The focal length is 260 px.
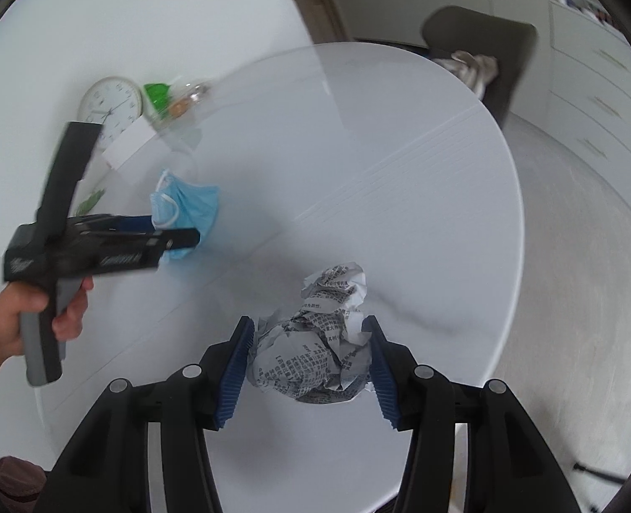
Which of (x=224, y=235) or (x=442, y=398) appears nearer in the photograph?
(x=442, y=398)

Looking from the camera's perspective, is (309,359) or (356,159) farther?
(356,159)

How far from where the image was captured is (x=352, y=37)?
1.93 m

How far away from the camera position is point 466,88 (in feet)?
0.92

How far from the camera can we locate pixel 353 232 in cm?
21.5

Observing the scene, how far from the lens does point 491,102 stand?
0.46 m

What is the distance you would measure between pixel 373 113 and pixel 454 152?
0.13 m

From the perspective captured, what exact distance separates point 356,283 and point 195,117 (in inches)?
25.72

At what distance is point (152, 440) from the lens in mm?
167

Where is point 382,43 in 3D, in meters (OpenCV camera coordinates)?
(0.644, -1.989, 1.758)

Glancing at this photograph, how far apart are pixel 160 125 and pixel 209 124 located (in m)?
0.33

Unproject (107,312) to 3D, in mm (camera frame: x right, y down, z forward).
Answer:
(-300, 81, 280)

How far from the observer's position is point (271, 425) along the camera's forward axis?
0.507ft

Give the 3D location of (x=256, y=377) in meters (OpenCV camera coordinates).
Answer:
(-0.024, 0.050, 0.096)

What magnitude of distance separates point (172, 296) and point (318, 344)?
8.41 inches

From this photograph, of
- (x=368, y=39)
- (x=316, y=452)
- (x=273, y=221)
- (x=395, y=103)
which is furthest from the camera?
(x=368, y=39)

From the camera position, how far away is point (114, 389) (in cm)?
5.6

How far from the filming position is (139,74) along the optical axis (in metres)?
0.54

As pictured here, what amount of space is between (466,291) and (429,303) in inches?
1.16

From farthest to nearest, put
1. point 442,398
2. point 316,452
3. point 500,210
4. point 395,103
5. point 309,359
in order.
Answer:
point 395,103, point 500,210, point 316,452, point 309,359, point 442,398

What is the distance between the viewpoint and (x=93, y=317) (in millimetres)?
289

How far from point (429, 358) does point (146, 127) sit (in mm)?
896

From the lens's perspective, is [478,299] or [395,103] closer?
[478,299]
